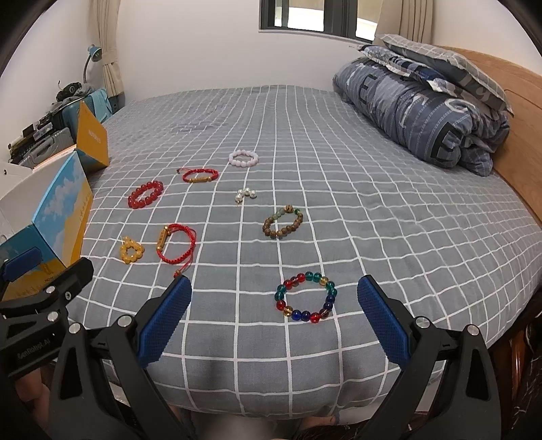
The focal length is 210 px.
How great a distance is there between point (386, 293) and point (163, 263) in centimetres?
26.9

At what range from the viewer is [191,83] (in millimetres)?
1015

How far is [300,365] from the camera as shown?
154mm

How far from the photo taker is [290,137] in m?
0.59

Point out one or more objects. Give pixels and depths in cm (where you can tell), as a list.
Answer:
- multicoloured bead bracelet (305, 297)
- bed (406, 220): 30.5 cm

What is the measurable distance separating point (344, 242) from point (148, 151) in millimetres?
582

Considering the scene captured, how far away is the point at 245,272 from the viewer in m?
0.23

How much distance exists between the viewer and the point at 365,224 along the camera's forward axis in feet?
0.97

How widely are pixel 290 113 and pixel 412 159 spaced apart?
543 millimetres

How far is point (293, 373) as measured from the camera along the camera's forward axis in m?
0.15

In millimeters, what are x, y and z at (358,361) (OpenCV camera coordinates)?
(76, 132, 152)

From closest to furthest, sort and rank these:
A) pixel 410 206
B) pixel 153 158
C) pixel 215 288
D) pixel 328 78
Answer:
pixel 215 288 < pixel 410 206 < pixel 153 158 < pixel 328 78

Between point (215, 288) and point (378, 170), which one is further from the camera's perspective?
point (378, 170)

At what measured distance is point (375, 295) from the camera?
0.09 m

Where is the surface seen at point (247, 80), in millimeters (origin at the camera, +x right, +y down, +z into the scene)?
(-177, -844, 1043)

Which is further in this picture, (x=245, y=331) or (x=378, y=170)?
(x=378, y=170)

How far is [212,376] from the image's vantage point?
0.458ft

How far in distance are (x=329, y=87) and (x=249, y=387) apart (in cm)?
140.3
